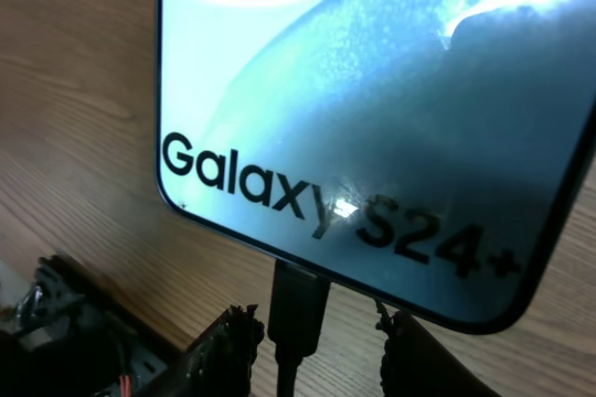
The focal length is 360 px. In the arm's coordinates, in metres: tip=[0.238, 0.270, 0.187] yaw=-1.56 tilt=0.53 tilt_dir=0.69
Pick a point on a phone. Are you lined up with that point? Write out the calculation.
Phone: pixel (380, 127)
Spot straight below the gripper: (323, 328)
Gap right in the picture ≈ 0.022 m
Gap up in the picture ≈ 0.047 m
Picture right, in the arm's axes = (cos(yaw), sin(yaw)) = (cos(-1.56), sin(-1.56)) = (0.011, -1.000)
Picture up, in the arm's axes = (-sin(yaw), cos(yaw)) = (1.000, 0.011)
Move = gap right × picture right + gap up × picture up = 0.022 × (0.011, -1.000) + 0.047 × (1.000, 0.011) = (0.047, -0.021) m
New position = tip + move = (0.238, 0.270) + (0.047, -0.021) = (0.285, 0.249) m
Distance to move = √(0.047² + (-0.021)²) = 0.051 m
Lined up (within 0.02 m)? 0.051 ≥ 0.02, so no
